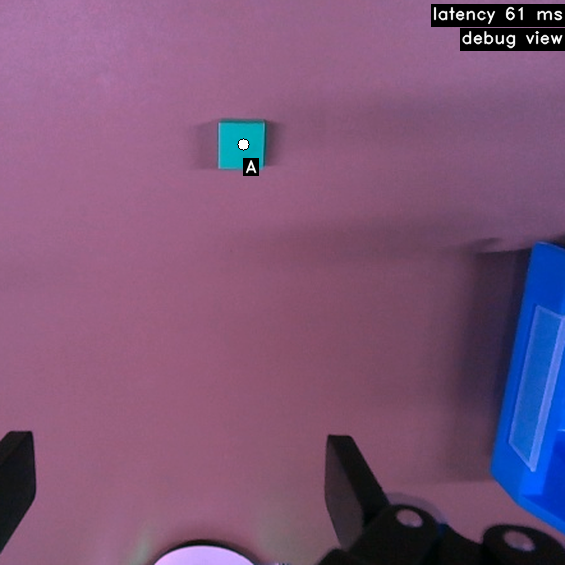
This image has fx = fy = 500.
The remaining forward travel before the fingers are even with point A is 0.227m.
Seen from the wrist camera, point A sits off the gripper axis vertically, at 0.144m up.
